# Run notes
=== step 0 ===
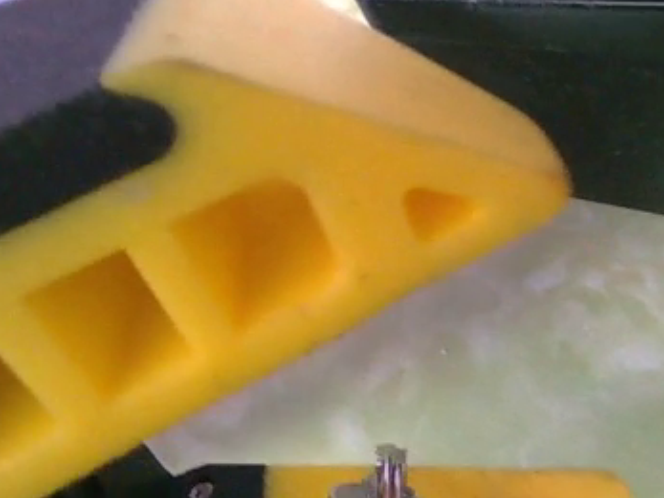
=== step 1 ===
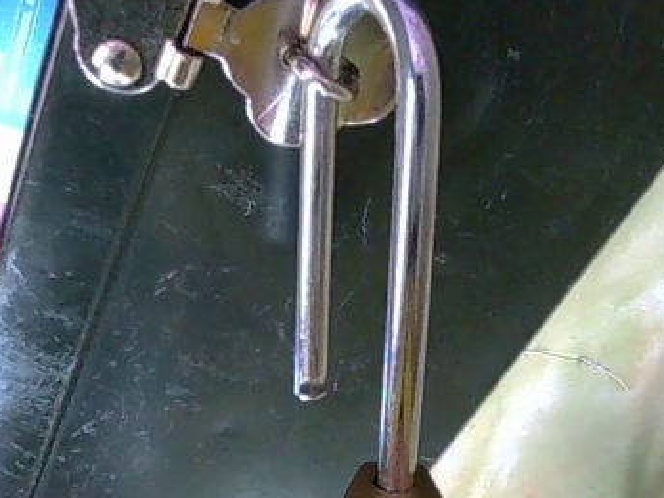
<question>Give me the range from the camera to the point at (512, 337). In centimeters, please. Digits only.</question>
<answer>12.7</answer>
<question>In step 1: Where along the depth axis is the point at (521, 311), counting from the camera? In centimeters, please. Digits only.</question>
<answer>12.4</answer>
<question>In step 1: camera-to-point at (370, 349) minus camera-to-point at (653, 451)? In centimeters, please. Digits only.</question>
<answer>2.8</answer>
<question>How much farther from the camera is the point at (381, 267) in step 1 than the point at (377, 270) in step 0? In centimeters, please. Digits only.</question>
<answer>5.8</answer>
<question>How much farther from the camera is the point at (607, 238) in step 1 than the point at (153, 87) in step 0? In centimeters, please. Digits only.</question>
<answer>7.1</answer>
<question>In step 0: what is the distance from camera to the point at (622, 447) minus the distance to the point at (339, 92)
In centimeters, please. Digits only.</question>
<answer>13.8</answer>
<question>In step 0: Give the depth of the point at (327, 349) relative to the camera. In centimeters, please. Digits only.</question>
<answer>25.6</answer>
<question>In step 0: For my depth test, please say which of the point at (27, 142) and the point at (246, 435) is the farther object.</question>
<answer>point at (246, 435)</answer>
